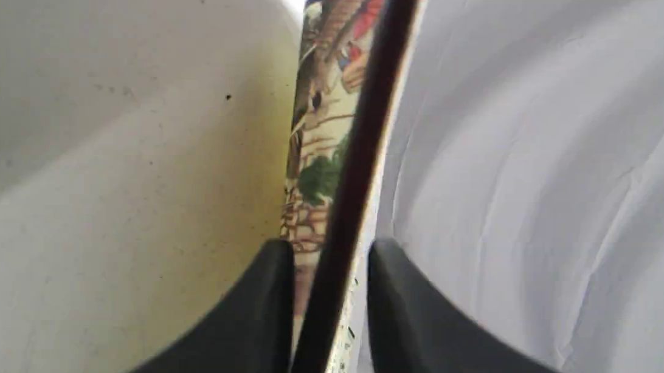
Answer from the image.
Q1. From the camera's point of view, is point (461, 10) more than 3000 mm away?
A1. no

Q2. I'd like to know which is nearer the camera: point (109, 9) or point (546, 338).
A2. point (109, 9)

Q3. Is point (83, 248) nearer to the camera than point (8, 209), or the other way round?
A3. point (8, 209)

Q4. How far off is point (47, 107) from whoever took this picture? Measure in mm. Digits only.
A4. 110

